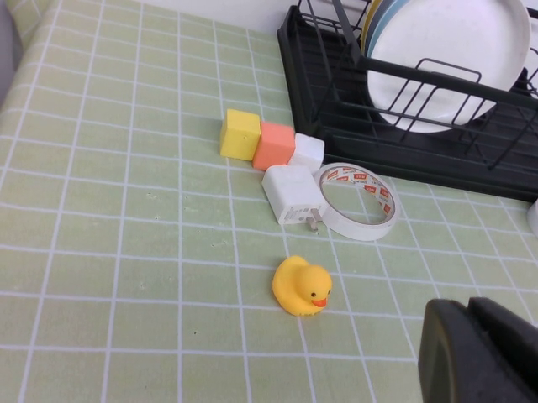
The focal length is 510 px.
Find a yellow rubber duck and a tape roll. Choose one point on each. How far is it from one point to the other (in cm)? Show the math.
Yellow rubber duck: pixel (301, 283), depth: about 39.6 cm
Tape roll: pixel (342, 172), depth: about 54.1 cm
Gap across the image: about 11.1 cm
Depth gap = 54.1 - 39.6 = 14.5 cm
Total distance = sqrt(gap across the image^2 + depth gap^2) = sqrt(11.1^2 + 14.5^2) = 18.3 cm
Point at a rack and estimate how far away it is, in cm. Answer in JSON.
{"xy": [488, 154], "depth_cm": 63.7}
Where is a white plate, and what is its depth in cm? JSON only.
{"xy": [479, 35], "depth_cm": 60.8}
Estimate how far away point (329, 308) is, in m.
0.425
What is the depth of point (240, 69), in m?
0.646
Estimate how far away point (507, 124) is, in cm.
72.6
